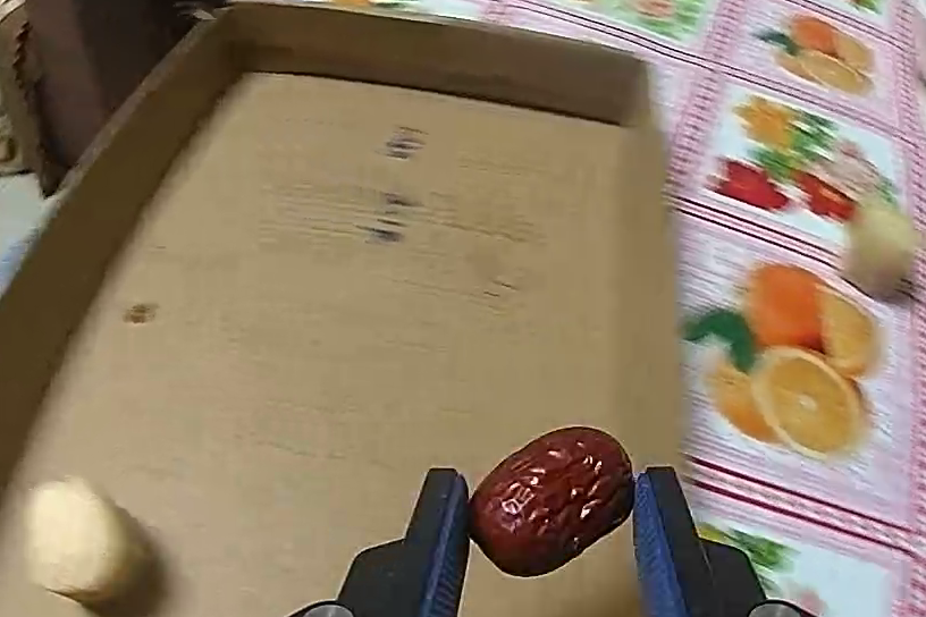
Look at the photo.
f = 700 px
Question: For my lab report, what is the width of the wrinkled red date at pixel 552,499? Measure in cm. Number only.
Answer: 2.2

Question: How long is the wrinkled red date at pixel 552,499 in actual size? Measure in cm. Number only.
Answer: 3.2

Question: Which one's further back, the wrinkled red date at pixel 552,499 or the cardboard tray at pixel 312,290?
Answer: cardboard tray

